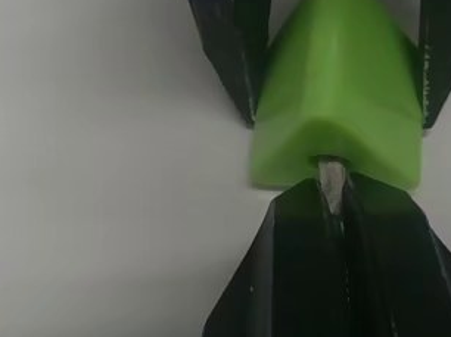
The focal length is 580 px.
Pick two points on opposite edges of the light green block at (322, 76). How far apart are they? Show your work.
True size ≈ 2.8 cm
Edge pixels: (267, 75), (413, 78)
Size in the image = sqrt((413 - 267)^2 + (78 - 75)^2) = 146 px
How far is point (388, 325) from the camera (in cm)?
6.0
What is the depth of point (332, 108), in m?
0.094
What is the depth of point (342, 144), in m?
0.097
